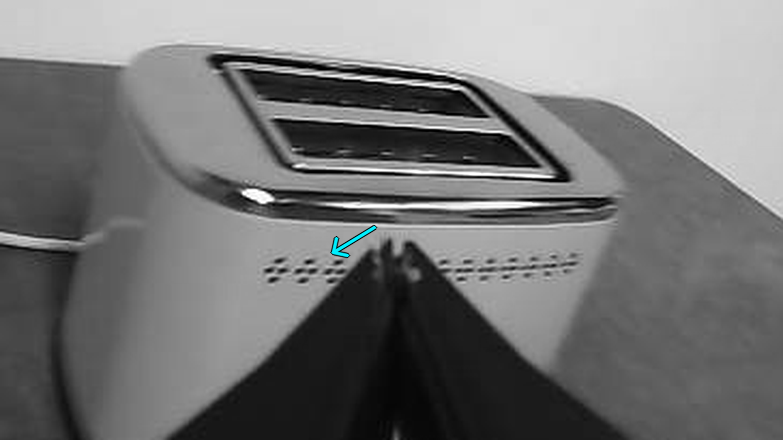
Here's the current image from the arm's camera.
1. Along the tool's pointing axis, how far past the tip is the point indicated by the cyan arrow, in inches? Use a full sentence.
In the pointing direction, the distance still to close between the jaws and the point indicated by the cyan arrow is 9.2 inches.
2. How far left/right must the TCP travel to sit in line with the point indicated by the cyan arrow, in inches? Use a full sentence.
The arm's lateral step to align the jaws with the point indicated by the cyan arrow is 1.0 inches left.
